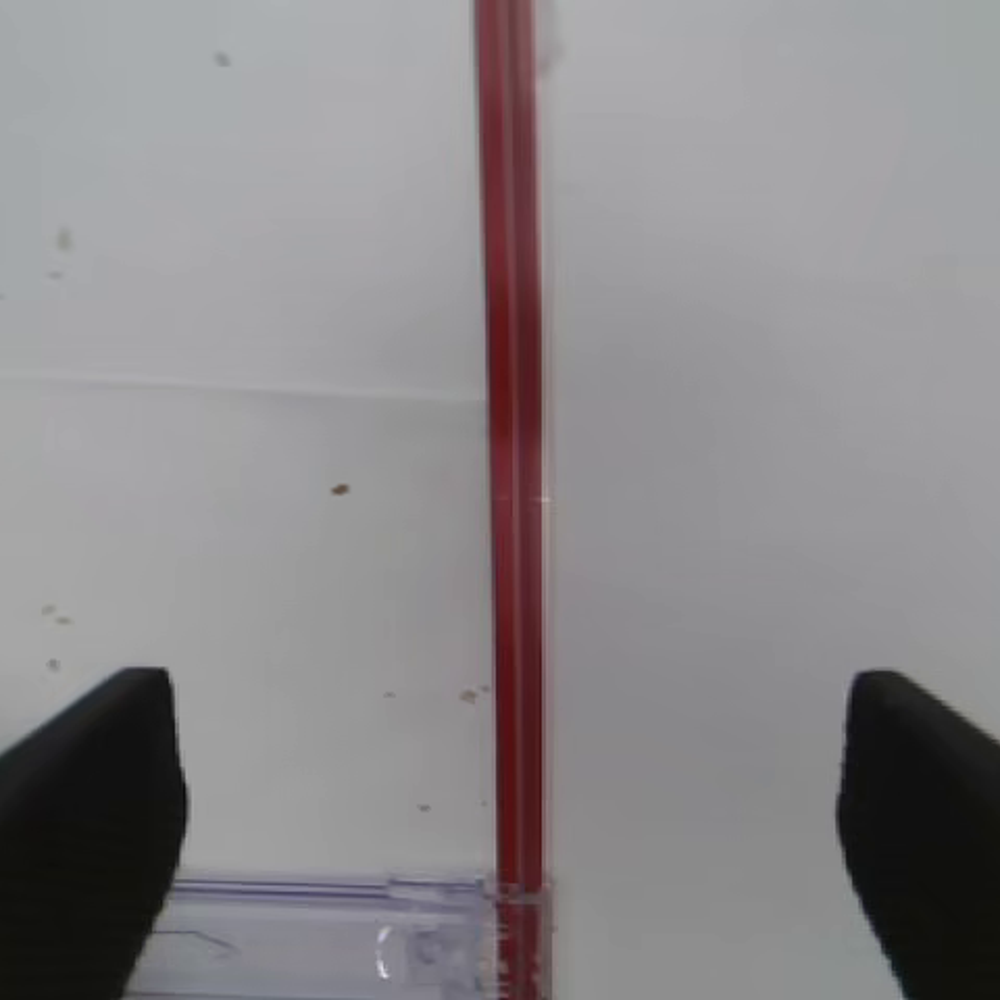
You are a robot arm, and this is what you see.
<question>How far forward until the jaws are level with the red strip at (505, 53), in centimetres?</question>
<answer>9.3</answer>
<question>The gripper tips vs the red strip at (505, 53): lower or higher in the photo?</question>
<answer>lower</answer>
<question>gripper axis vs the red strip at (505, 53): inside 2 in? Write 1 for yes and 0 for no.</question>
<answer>0</answer>
